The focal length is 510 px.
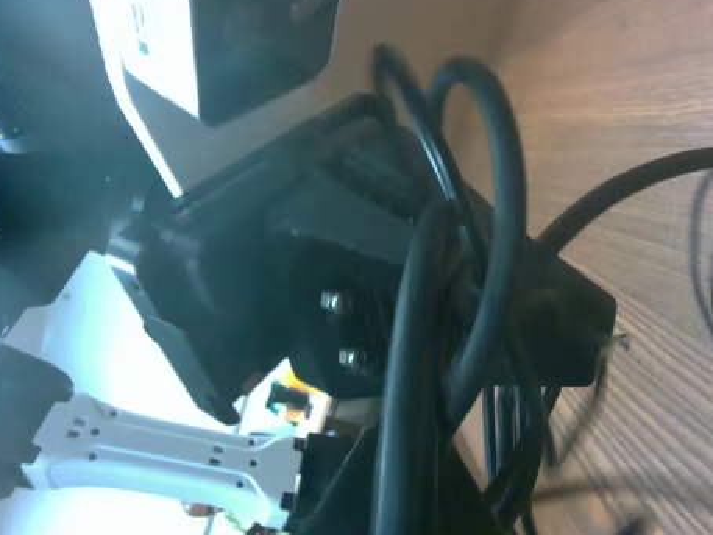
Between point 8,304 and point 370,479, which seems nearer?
point 370,479

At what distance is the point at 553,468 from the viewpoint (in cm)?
35.3

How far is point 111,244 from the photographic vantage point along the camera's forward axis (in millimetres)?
113

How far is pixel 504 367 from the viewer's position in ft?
0.36

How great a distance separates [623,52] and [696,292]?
0.845 ft

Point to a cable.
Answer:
(492, 144)

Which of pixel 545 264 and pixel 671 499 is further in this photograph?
pixel 671 499

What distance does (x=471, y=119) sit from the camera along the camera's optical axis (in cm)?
85.2

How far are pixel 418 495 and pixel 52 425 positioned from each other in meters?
0.40

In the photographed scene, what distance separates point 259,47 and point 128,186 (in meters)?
0.08

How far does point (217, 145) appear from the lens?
12.5 centimetres

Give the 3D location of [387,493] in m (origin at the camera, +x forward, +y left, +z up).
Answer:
(0.065, -0.004, -0.029)

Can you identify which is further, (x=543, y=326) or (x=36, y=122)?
(x=36, y=122)

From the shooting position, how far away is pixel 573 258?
1.345 ft

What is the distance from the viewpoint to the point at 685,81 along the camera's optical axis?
1.076ft

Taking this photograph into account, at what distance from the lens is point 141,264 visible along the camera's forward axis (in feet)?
0.36

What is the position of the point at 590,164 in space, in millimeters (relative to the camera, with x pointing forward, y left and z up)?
(423, -205, 90)
